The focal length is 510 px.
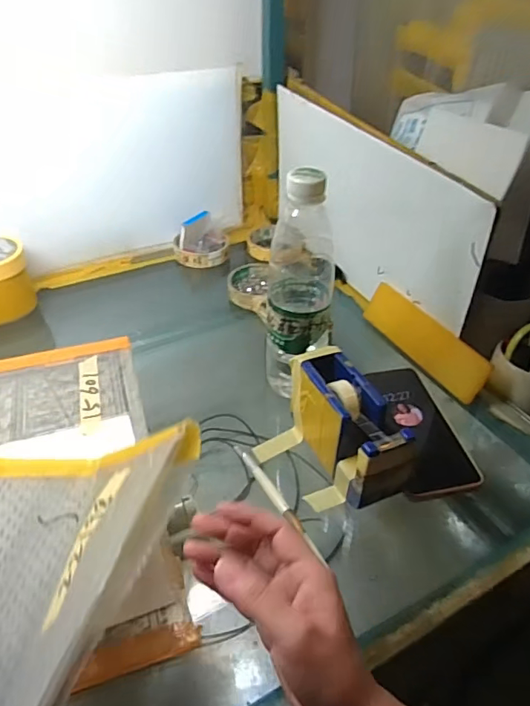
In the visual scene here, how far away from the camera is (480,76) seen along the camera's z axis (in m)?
0.643

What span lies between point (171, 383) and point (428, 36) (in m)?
0.660

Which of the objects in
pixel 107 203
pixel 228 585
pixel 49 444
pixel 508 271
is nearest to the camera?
pixel 228 585

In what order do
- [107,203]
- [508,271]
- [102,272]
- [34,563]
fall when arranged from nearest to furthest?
[34,563] < [508,271] < [102,272] < [107,203]

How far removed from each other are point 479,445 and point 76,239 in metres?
0.702

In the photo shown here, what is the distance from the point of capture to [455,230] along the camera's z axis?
0.520 meters

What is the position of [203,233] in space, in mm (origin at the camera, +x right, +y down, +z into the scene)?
(-90, -176, 789)

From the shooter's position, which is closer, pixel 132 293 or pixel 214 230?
pixel 214 230

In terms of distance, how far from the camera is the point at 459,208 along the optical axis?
0.508 meters

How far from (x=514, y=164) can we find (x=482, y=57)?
0.203 m

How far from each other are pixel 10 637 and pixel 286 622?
19.9 cm

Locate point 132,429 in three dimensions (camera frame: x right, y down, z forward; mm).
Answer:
(-131, 78, 512)

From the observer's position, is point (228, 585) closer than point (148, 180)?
Yes

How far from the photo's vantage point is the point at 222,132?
818 millimetres

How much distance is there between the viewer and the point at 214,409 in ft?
3.153

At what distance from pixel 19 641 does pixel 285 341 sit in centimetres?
31.6

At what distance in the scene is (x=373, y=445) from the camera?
1.263ft

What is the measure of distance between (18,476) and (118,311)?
470 mm

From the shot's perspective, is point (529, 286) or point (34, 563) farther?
point (529, 286)

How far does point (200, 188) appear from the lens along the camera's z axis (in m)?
0.854

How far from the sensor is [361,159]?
0.635m

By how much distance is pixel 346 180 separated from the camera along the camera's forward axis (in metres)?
0.674

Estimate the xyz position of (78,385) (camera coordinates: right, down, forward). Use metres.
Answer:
(-0.203, 0.038, 0.568)
